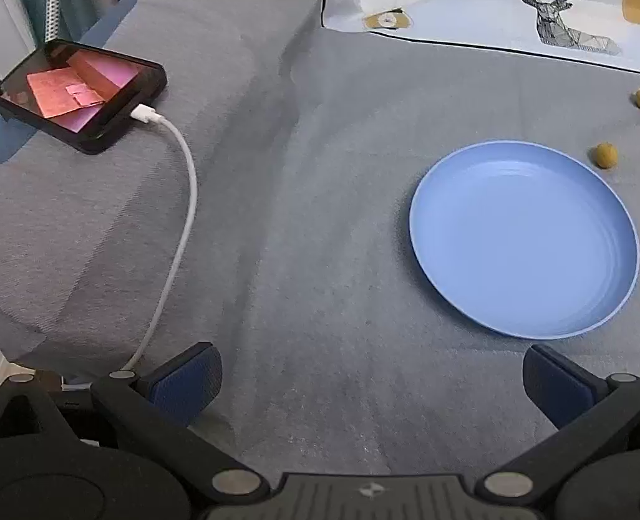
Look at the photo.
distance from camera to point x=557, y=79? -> Somewhere near 467mm.
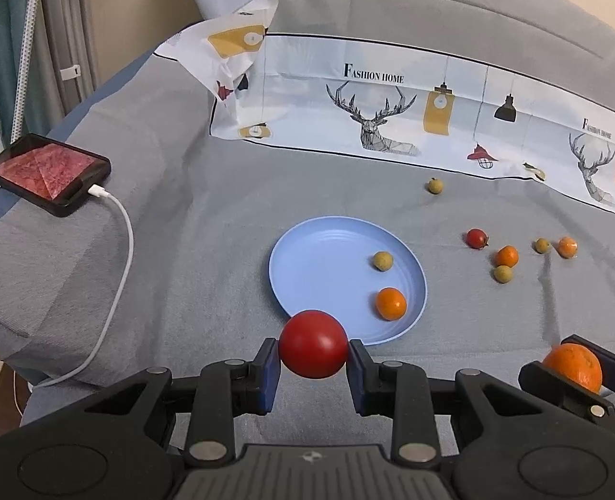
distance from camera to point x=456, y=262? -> Somewhere near 490mm.
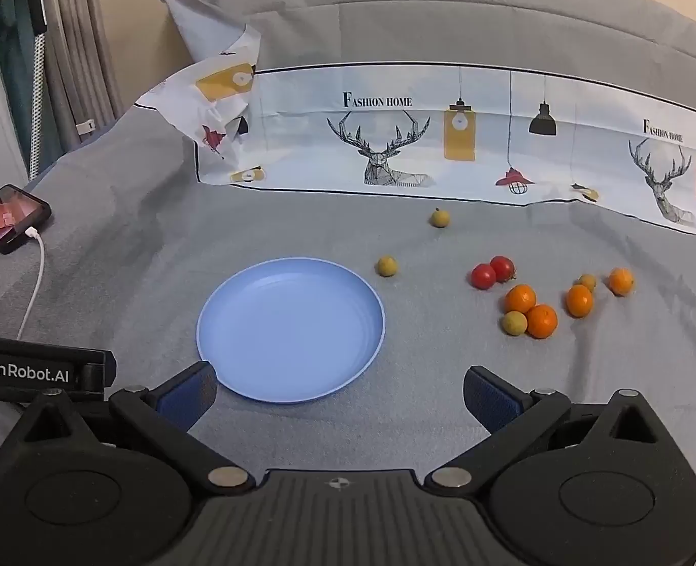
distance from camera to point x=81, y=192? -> Somewhere near 364mm.
